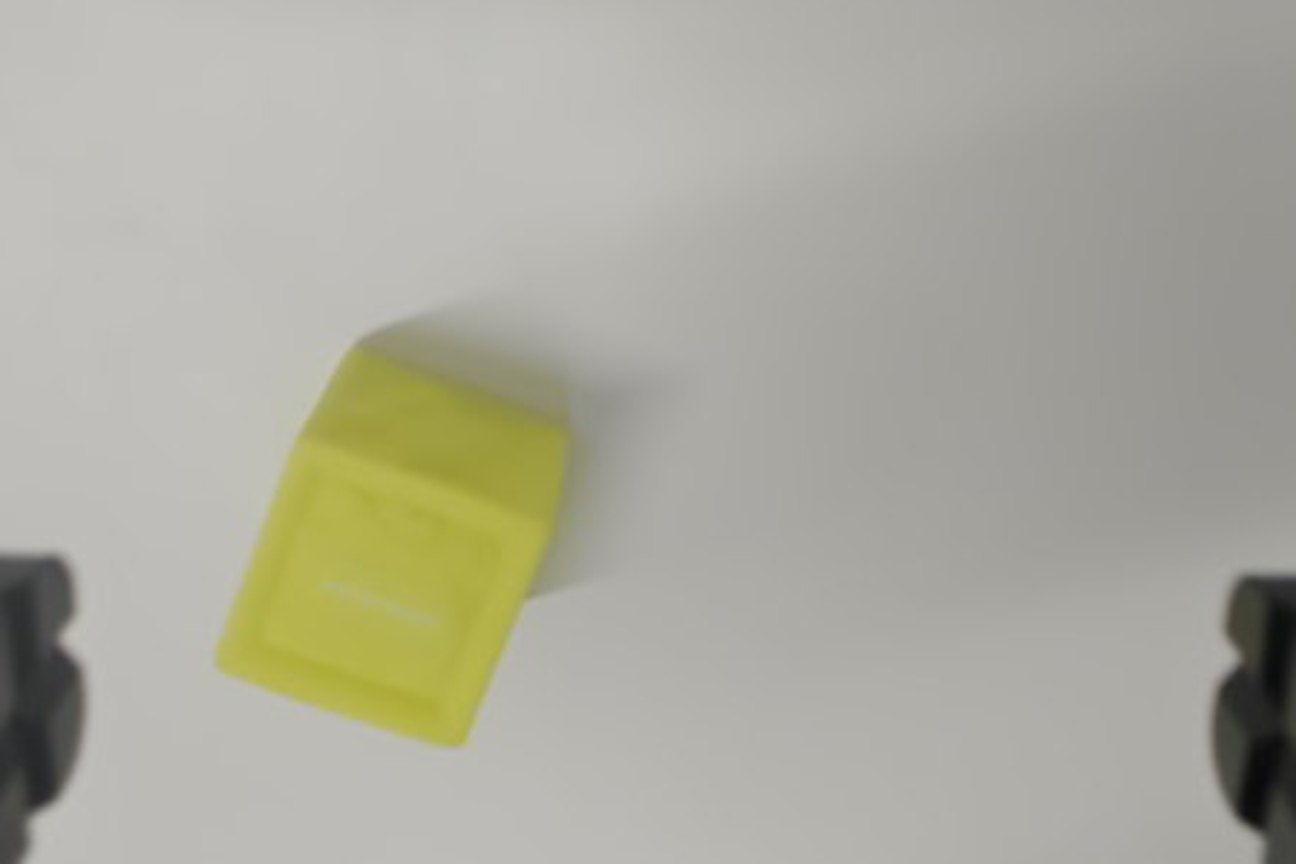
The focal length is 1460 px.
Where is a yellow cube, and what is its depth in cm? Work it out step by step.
Position in the image: (413, 516)
Opposite edges: (340, 709), (463, 383)
Apparent size = sqrt((463 - 340)^2 + (709 - 383)^2) = 348 px
Actual size ≈ 7.6 cm
Distance from the camera = focal length * actual size / apparent size = 1460 * 7.6 / 348 = 31.9 cm
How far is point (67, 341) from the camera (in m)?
0.34
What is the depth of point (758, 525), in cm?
34.8
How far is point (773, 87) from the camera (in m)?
0.32
